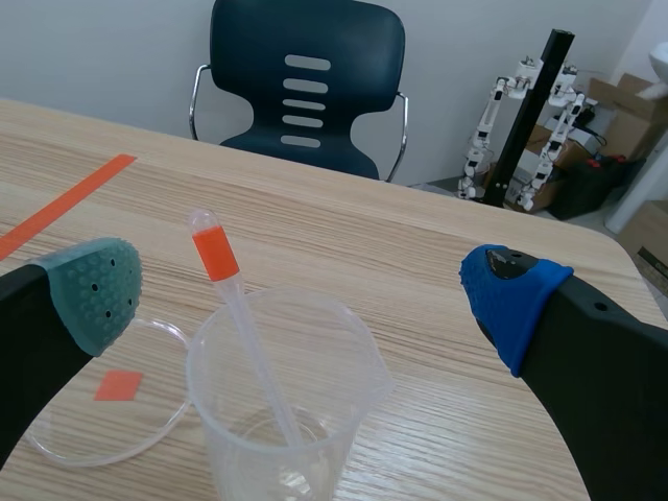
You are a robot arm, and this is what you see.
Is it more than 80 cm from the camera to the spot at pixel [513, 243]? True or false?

false

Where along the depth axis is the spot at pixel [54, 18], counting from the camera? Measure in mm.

902 mm

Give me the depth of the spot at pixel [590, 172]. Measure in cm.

189.7 cm

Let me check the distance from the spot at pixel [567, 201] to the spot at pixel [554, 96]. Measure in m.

0.691 m

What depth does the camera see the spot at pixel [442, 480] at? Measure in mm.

227 mm

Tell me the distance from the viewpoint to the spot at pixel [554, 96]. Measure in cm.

151.2 cm

